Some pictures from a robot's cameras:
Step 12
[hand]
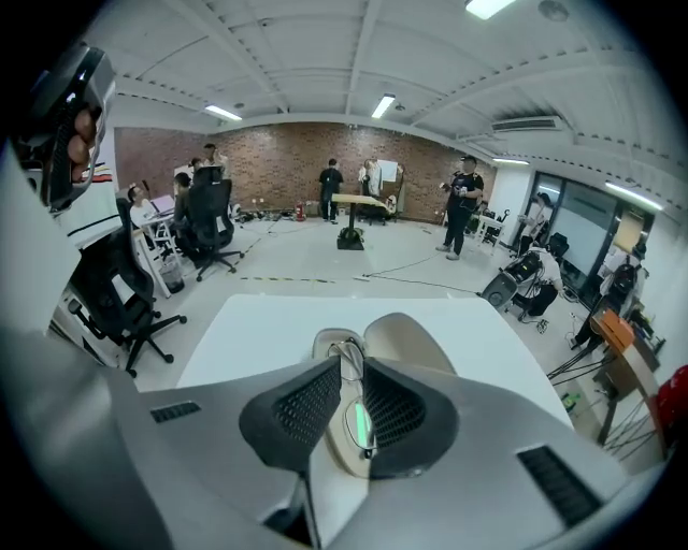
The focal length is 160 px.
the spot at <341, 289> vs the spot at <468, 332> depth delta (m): 1.33
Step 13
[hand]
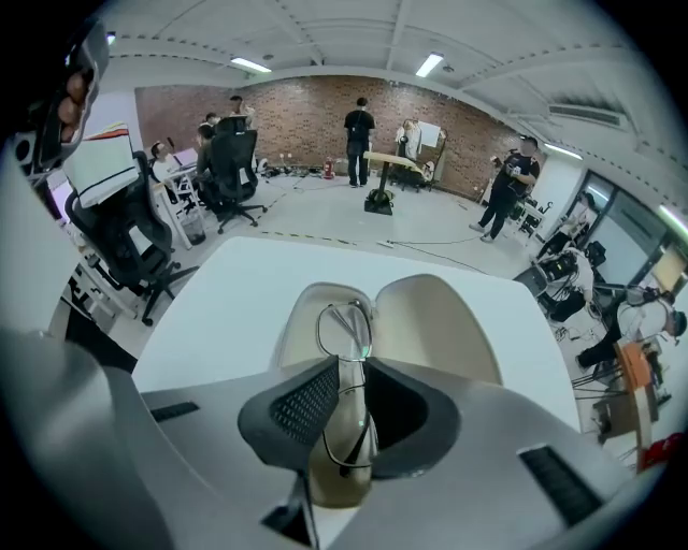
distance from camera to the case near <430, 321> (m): 0.13
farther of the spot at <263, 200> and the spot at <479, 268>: spot at <263, 200>
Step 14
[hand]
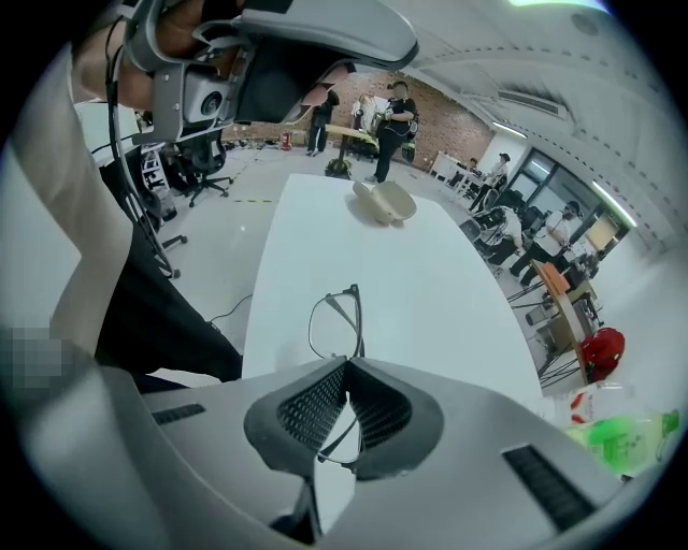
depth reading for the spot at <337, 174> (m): 2.33
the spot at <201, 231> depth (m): 1.17
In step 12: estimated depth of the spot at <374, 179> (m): 3.44
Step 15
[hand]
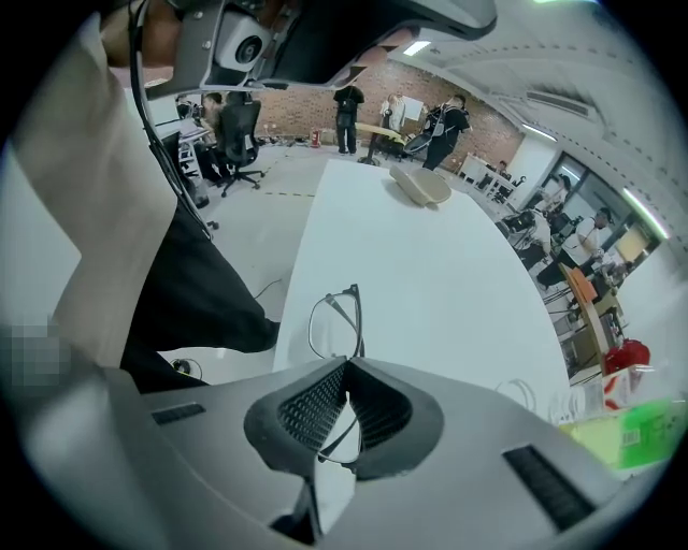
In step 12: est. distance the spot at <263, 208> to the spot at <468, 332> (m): 4.95
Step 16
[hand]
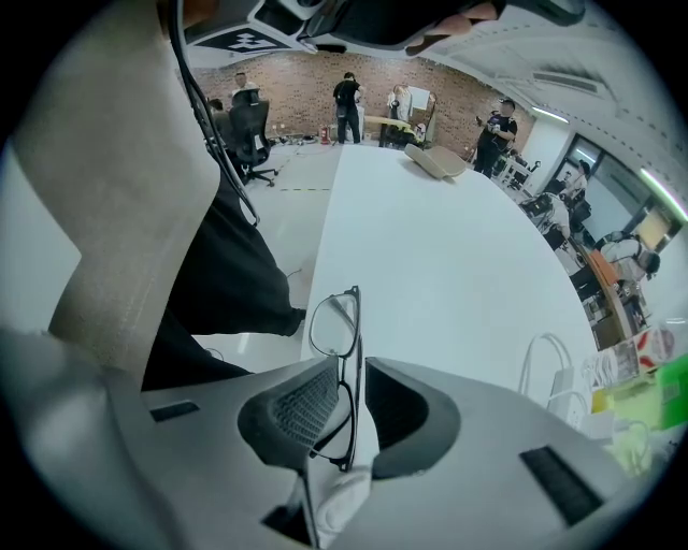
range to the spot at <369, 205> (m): 0.26
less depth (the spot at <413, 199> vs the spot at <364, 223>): spot at <364, 223>
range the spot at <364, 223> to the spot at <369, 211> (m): 0.04
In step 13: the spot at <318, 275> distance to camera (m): 0.20
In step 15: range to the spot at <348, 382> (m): 0.10
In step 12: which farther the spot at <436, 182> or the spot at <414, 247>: spot at <436, 182>
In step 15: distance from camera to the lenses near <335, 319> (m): 0.18
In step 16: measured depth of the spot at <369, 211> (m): 0.25
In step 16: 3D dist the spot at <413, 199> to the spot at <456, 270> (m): 0.17
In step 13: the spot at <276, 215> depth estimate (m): 1.89
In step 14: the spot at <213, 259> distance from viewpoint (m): 1.05
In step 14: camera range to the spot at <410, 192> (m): 2.63
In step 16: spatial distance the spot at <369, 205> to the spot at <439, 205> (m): 0.14
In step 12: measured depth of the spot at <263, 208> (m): 3.99
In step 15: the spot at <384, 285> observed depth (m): 0.22
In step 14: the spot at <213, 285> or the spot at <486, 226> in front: spot at <213, 285>
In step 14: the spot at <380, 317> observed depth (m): 0.24
